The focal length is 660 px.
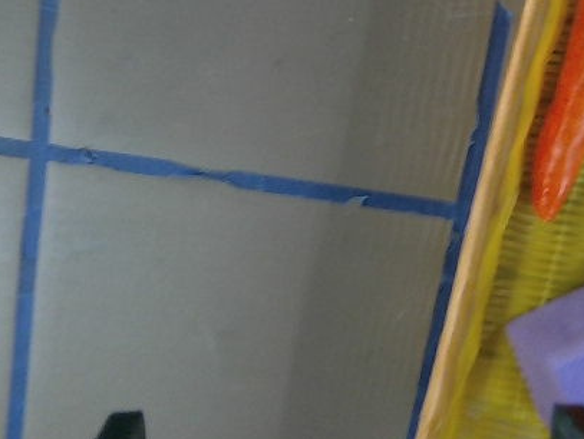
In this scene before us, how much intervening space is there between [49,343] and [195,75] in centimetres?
17.9

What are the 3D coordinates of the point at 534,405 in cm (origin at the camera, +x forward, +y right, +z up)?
(36.9, 13.3, -10.2)

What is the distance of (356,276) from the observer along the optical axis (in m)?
0.376

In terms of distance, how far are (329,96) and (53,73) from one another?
14.8 cm

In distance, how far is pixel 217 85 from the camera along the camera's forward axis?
1.155 feet

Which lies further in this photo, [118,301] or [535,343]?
[118,301]

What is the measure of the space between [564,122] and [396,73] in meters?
0.088

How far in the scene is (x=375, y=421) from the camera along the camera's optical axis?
39.7 cm

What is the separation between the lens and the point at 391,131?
0.355 metres

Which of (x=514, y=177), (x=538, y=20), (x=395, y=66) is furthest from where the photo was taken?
(x=395, y=66)

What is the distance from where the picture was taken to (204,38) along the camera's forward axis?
346mm

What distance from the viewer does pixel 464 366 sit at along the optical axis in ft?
1.072

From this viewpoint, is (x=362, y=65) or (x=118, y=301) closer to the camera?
(x=362, y=65)

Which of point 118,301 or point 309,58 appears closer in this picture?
point 309,58

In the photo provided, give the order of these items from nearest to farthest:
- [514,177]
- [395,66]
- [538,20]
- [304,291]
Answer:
[538,20]
[514,177]
[395,66]
[304,291]

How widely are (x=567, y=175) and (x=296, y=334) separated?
0.561ft

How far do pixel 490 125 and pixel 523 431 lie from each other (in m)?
0.168

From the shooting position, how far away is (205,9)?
1.124ft

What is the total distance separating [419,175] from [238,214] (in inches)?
4.01

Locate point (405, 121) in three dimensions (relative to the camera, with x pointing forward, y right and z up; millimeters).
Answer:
(354, 61, 53)

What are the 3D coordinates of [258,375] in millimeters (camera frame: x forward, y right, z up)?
(392, -19, -90)

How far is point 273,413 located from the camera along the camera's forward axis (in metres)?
0.398

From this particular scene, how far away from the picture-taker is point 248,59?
348 mm
